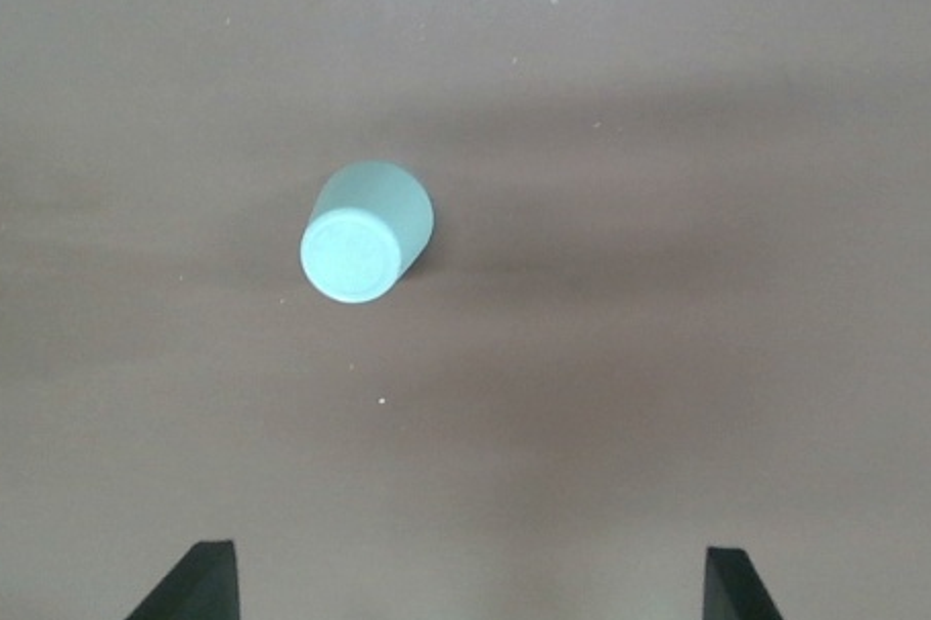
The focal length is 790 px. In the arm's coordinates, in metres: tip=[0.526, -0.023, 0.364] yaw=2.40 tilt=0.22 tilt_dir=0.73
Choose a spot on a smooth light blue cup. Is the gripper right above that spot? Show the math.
Smooth light blue cup: at (373, 213)
Going straight down, the gripper lands at: (520, 182)
Gap right in the image ≈ -0.079 m
Gap up in the image ≈ -0.001 m
Image right, in the arm's axes = (cos(yaw), sin(yaw)) = (cos(2.40), sin(2.40)) = (-0.737, 0.675)
Image up, in the arm's axes = (-sin(yaw), cos(yaw)) = (-0.675, -0.737)
Move = gap right × image right + gap up × image up = -0.079 × (-0.737, 0.675) + (-0.001) × (-0.675, -0.737) = (0.059, -0.053) m
New position = tip + move = (0.526, -0.023) + (0.059, -0.053) = (0.585, -0.076) m
Distance to move = √(0.059² + (-0.053)²) = 0.079 m
Lined up (within 0.02 m)? 0.079 ≥ 0.02, so no
